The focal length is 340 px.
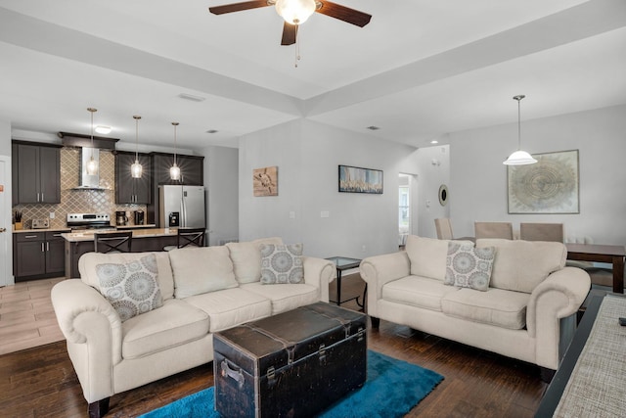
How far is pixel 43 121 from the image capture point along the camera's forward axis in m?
5.43

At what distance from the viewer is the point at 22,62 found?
10.5 feet

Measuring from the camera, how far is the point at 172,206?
23.9ft

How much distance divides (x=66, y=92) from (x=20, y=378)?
10.2ft

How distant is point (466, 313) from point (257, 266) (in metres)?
1.97

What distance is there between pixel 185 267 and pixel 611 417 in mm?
2902

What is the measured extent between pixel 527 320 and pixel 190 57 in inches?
157

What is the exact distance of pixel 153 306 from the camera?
8.52 ft

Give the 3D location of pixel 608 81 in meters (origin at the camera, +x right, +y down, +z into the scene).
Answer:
(3.25, -1.40, 3.78)

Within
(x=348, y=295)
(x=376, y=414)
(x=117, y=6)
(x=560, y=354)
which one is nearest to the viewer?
(x=376, y=414)

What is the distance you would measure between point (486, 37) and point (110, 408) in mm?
4296

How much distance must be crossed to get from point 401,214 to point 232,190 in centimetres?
462

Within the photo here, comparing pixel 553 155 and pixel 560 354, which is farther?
pixel 553 155

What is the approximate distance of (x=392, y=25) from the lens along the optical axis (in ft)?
10.3

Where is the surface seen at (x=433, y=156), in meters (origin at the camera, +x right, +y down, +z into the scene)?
(3.29, -1.44, 9.38)

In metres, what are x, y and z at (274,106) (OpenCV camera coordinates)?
(-0.54, -1.44, 4.83)

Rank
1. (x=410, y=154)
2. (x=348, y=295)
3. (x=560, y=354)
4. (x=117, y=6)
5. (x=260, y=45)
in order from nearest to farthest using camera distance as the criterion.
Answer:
(x=560, y=354), (x=117, y=6), (x=260, y=45), (x=348, y=295), (x=410, y=154)

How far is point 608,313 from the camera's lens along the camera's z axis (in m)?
1.40

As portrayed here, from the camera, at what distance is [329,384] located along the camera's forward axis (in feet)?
6.77

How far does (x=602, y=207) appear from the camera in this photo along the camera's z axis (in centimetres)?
482

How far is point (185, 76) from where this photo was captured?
3893mm

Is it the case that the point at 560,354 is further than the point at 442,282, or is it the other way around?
the point at 442,282

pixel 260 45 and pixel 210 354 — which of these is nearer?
pixel 210 354
